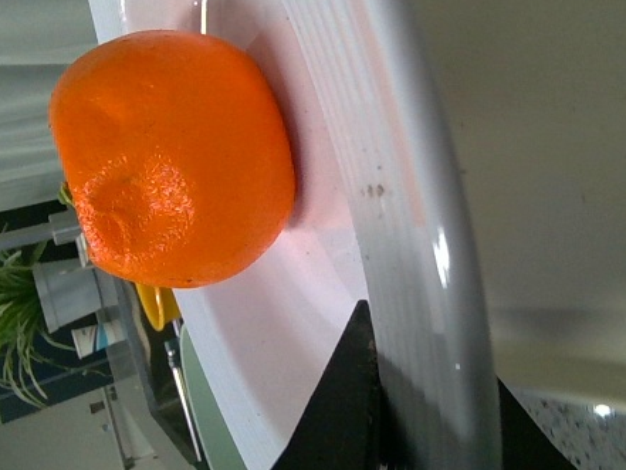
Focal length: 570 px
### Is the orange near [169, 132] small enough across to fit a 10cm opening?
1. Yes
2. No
1. Yes

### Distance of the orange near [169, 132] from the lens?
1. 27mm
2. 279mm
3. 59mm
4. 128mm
4. 128mm

